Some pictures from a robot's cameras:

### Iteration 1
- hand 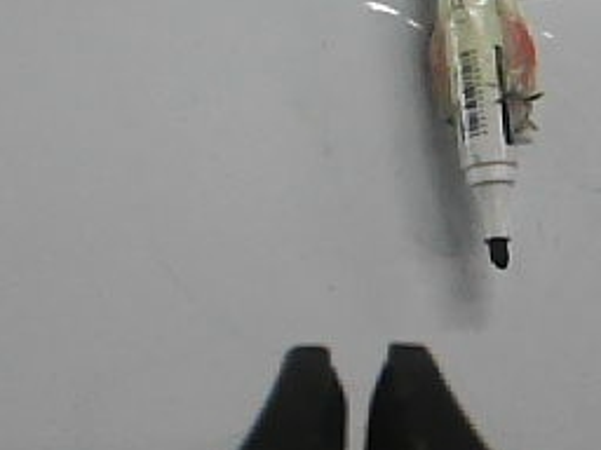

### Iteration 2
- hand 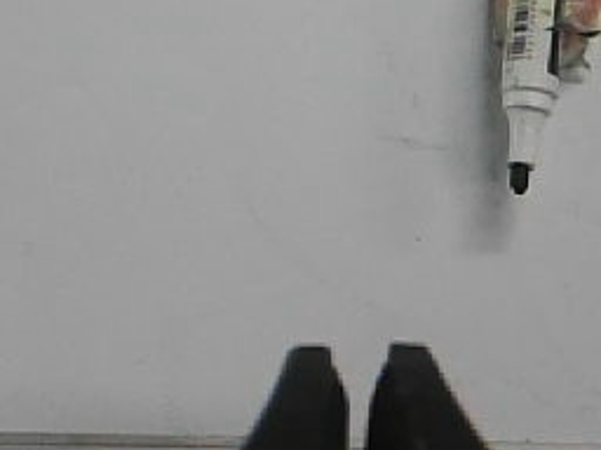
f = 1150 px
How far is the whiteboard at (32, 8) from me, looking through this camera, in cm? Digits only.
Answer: 32.5
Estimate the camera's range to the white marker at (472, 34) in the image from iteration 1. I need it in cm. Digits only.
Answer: 29.9
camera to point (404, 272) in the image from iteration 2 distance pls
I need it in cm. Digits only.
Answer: 30.2
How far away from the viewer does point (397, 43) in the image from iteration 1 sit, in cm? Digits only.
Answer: 32.6
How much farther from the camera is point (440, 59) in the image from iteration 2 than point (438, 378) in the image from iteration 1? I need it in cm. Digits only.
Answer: 21.0
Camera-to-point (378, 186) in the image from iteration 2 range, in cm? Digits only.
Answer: 30.8
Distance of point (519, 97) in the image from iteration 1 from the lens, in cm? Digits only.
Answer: 30.7
